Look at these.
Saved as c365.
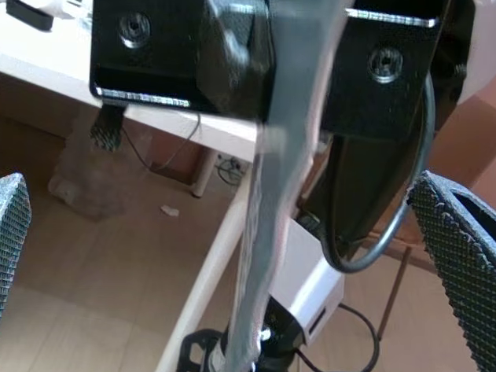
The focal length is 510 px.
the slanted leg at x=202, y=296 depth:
3.1 ft.
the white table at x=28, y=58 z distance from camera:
2.4 ft.
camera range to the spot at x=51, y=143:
6.4 ft.
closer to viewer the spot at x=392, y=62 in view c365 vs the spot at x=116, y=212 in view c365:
The spot at x=392, y=62 in view c365.
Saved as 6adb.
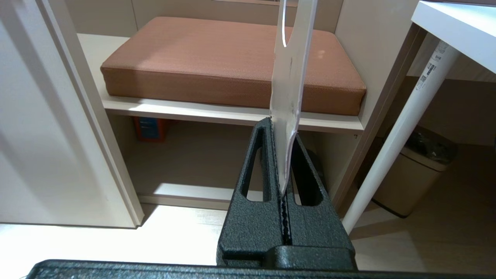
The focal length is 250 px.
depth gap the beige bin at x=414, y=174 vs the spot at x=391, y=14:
0.9 ft.
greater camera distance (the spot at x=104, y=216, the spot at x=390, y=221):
The spot at x=390, y=221.
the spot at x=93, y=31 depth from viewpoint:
3.3 ft.
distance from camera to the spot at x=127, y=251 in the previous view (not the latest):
5.3 ft.
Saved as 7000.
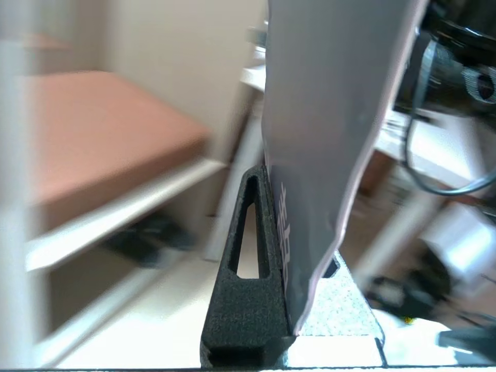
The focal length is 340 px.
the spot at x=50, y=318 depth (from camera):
2.8 ft.
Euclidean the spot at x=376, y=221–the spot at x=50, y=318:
5.4 ft.
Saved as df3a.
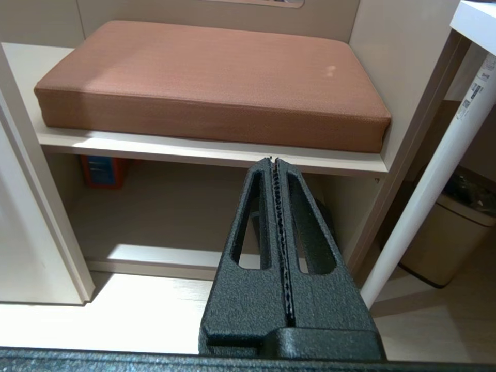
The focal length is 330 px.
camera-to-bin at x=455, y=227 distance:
2.7 ft.
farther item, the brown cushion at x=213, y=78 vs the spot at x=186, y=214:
The spot at x=186, y=214.
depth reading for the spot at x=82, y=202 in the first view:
5.5 ft.
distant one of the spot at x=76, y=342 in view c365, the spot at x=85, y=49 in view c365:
The spot at x=76, y=342 in view c365.
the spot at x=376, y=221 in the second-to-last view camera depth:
6.3 ft.
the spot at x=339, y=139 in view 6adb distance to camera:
2.7 ft.
